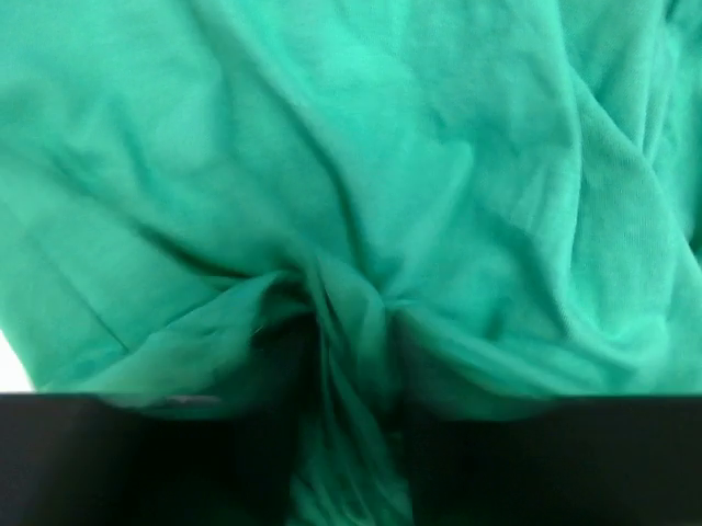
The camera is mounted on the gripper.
### What's the camera's distance to the point at (304, 70)? Give it in centimeters.
12.7 cm

### What's the range from the camera to the point at (216, 31)? Give it in centimeters.
12.2 cm

### What distance separates the point at (626, 179) from the camera? Give it in centimeters.
12.6 cm

### Depth to the point at (422, 219), please. Give it in centimeters.
13.4 cm

### Need depth of the point at (237, 301) from the camera. Give it in centimeters.
12.8 cm

